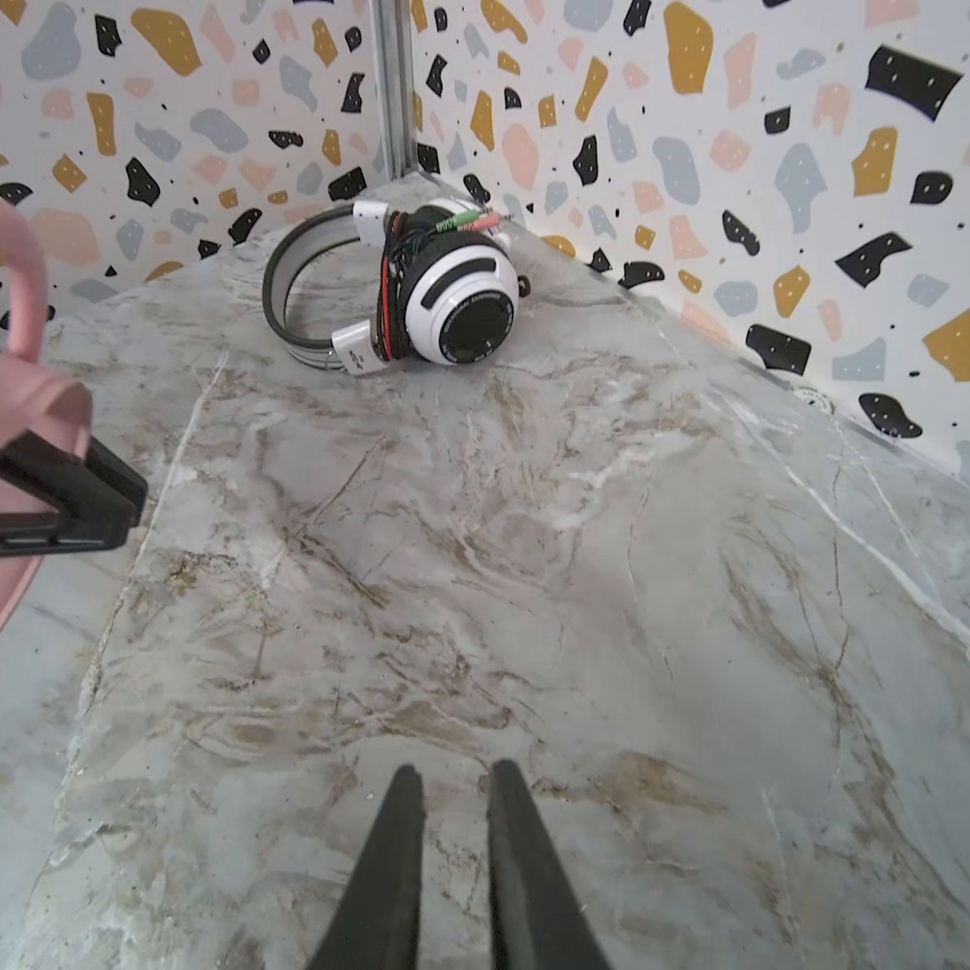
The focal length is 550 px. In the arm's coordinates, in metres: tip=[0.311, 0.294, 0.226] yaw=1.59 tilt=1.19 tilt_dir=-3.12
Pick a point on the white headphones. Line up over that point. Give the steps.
White headphones: pixel (449, 280)
Where the gripper would land: (454, 914)
Error right in the picture ≈ -0.001 m
Error up in the picture ≈ 0.344 m
Picture right, in the arm's axes = (cos(yaw), sin(yaw)) = (cos(1.59), sin(1.59)) = (-0.019, 1.000)
Picture up, in the arm's axes = (-sin(yaw), cos(yaw)) = (-1.000, -0.019)
Move = error right × picture right + error up × picture up = -0.001 × (-0.019, 1.000) + 0.344 × (-1.000, -0.019) = (-0.344, -0.008) m
Goal = tip + move = (0.311, 0.294) + (-0.344, -0.008) = (-0.033, 0.286) m
Length of the move = √((-0.344)² + (-0.008)²) = 0.344 m
Lined up already (within 0.02 m)? 0.344 ≥ 0.02, so no
